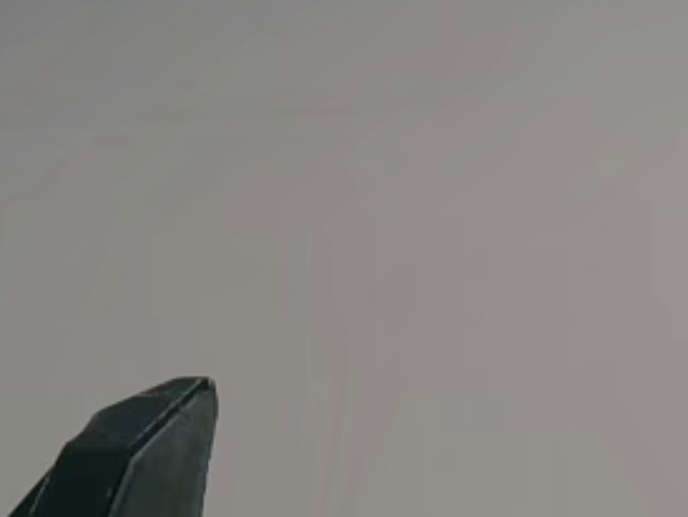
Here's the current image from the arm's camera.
How far apart are the spot at <317, 307> and the spot at <646, 503> in real space, point to point?
a) 28 centimetres b) 12 centimetres c) 19 centimetres
b
Is the spot at <71, 352> nearer the camera than the spot at <295, 415>, or is it the reverse?
a) the spot at <295, 415> b) the spot at <71, 352>
a
Give the depth of the spot at <646, 503> relative to the camera.
a) 33 centimetres b) 21 centimetres
b
Estimate depth: the spot at <86, 282>.
a) 33 centimetres b) 13 centimetres c) 21 centimetres
a
Tell me the distance from the viewpoint to the spot at <516, 390>.
a) 47 centimetres b) 25 centimetres c) 87 centimetres
b
the depth at the spot at <317, 307>?
a) 30 centimetres b) 135 centimetres c) 14 centimetres d) 64 centimetres
a
